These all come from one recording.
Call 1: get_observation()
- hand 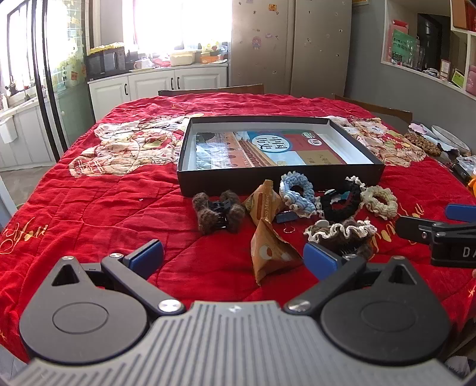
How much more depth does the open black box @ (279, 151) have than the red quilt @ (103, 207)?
~4.8 inches.
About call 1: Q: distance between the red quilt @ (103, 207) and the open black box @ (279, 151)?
~12.1 inches.
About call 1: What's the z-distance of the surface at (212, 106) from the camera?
~25.0 inches.
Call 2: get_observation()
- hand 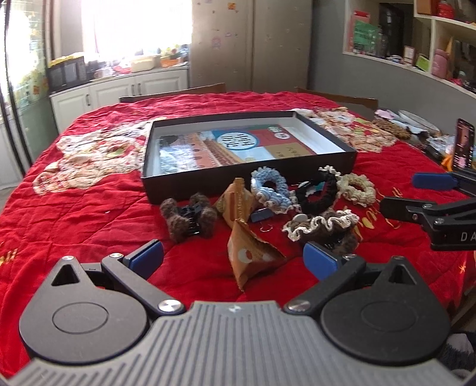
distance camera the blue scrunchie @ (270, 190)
~9.4 inches.
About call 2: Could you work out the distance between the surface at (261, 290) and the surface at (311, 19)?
~73.6 inches.
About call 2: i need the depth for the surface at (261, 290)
~7.0 inches.
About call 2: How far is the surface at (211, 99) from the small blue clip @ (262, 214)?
~22.3 inches.
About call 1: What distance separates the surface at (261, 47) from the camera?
~51.7 inches.
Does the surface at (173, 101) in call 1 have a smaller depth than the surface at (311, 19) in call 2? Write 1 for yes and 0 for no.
1
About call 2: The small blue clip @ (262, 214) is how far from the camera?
~9.6 inches.
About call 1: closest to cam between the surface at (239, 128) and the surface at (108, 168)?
The surface at (108, 168).
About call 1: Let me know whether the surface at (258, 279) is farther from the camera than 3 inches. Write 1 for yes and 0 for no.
1
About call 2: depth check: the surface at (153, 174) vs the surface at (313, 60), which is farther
The surface at (313, 60).
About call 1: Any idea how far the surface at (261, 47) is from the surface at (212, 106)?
~40.5 inches.
